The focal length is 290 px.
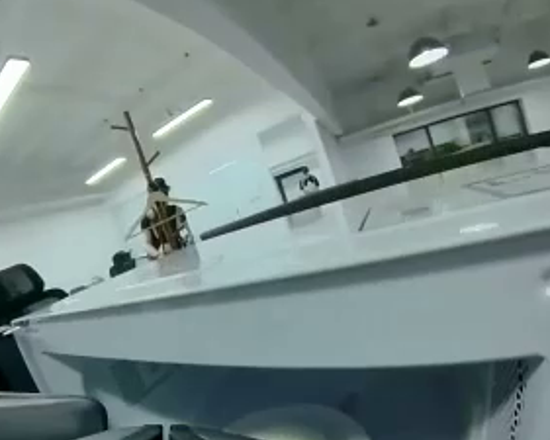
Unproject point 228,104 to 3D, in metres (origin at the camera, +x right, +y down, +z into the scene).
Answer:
(-0.731, -2.023, 5.113)

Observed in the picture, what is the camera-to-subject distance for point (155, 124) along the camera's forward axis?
4740 millimetres

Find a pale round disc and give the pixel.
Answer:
[306, 435]

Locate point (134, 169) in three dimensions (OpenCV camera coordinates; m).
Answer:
(-2.482, -1.008, 4.978)

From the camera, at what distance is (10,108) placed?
256.7cm

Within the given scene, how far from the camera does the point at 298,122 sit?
17.073 feet

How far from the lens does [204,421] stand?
289 millimetres

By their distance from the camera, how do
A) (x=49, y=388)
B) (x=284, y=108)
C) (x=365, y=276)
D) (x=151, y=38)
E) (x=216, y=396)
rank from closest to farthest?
(x=365, y=276) < (x=49, y=388) < (x=216, y=396) < (x=151, y=38) < (x=284, y=108)

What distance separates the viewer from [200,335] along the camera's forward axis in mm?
97

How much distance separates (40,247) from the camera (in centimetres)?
379.7

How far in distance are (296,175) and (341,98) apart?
1.534 meters

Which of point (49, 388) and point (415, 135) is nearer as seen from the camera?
point (49, 388)

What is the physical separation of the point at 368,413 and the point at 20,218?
5459 millimetres

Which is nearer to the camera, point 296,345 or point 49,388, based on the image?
point 296,345

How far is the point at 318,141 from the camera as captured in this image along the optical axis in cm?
516.8

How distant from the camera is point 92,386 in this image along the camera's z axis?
0.663 feet

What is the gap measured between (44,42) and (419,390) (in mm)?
3662

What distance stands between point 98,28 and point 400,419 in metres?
3.711
